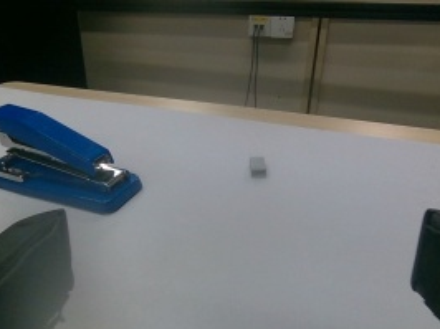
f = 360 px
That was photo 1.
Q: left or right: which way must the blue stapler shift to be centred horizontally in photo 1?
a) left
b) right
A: b) right
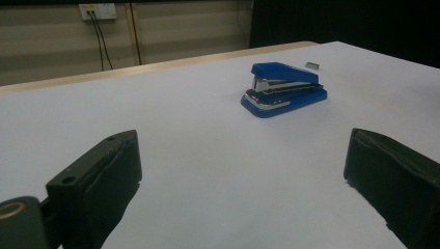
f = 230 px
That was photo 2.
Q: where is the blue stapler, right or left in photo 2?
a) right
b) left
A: a) right
